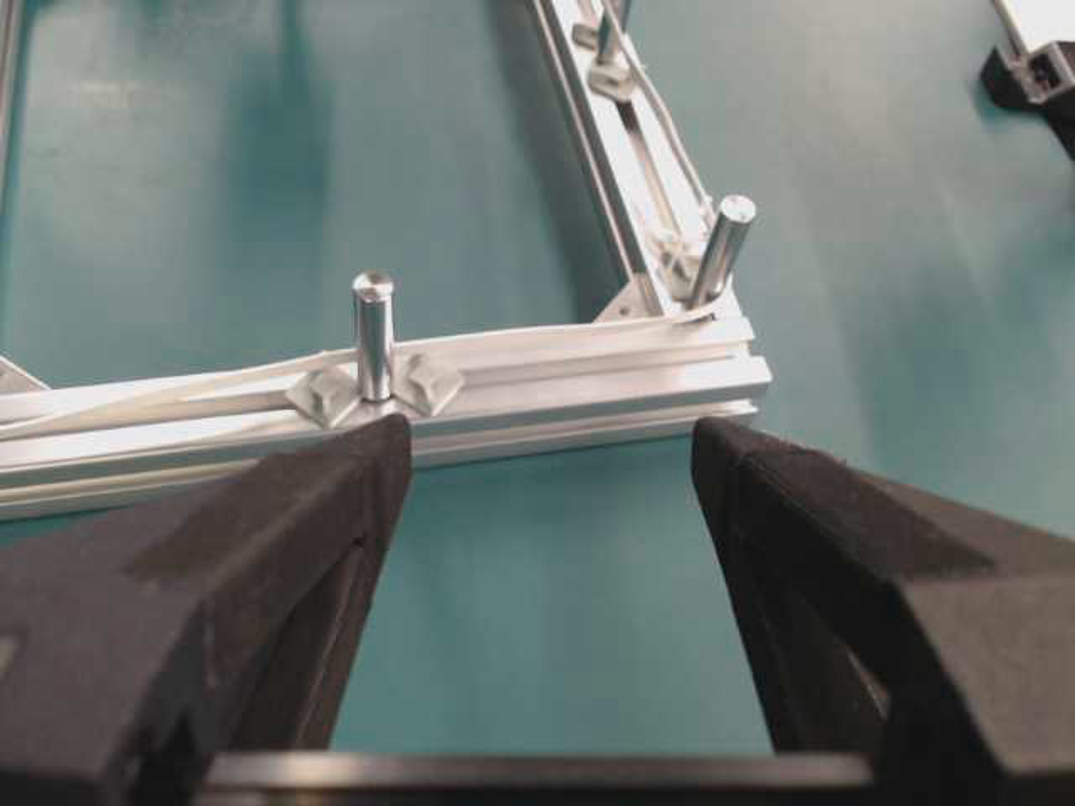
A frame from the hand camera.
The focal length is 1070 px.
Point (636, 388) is 2.8 centimetres above the tabletop.
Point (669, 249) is 3.2 centimetres above the tabletop.
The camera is 32.4 centimetres above the tabletop.
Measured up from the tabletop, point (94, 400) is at 2.8 centimetres.
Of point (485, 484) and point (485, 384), point (485, 484) is lower.
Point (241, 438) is 2.8 centimetres above the tabletop.
